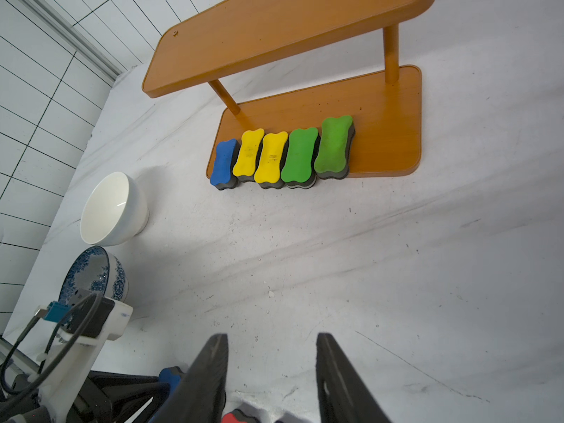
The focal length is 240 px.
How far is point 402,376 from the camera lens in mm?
207

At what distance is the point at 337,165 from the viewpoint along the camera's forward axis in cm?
26.8

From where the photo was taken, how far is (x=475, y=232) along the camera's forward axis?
0.732 ft

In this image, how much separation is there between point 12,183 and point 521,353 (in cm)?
91.5

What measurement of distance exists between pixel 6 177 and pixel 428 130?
0.856 meters

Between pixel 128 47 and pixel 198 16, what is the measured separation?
0.542 metres

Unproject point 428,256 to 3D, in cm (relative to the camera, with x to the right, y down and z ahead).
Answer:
(13.7, 4.0, 23.1)

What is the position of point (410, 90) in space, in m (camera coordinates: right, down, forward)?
(0.151, -0.133, 0.288)

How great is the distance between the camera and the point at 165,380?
0.250 m

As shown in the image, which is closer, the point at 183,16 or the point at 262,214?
the point at 262,214

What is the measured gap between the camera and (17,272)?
0.546m

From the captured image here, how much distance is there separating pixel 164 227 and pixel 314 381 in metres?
0.307

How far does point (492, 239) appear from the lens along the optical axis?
21.7 centimetres

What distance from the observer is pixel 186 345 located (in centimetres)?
29.7

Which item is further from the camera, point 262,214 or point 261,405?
point 262,214

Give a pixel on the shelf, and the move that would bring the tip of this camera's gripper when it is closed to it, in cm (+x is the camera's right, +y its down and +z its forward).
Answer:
(388, 121), offset (12.8, -14.9, 18.9)

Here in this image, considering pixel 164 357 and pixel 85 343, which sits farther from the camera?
pixel 164 357

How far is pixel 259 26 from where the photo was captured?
0.217 metres
